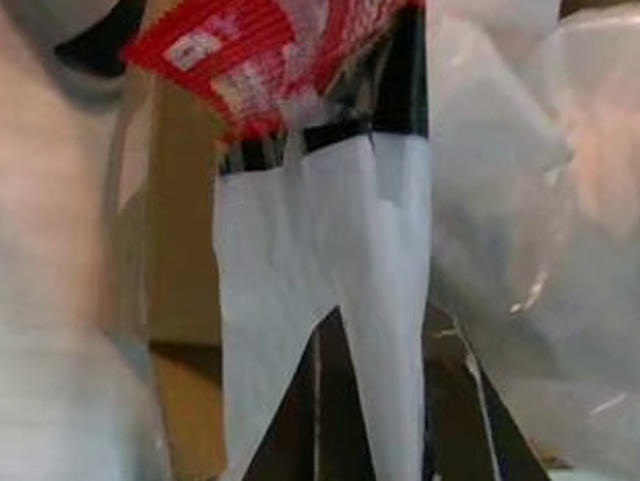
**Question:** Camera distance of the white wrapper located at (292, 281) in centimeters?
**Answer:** 12.5 cm.

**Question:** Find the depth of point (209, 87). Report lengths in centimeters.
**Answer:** 13.2 cm.

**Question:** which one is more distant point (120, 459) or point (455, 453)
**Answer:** Point (120, 459).

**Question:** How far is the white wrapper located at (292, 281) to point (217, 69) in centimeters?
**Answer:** 3.4 cm.

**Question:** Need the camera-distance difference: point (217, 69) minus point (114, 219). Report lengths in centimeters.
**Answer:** -49.5 cm.

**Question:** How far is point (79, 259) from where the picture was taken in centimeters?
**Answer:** 61.2 cm.

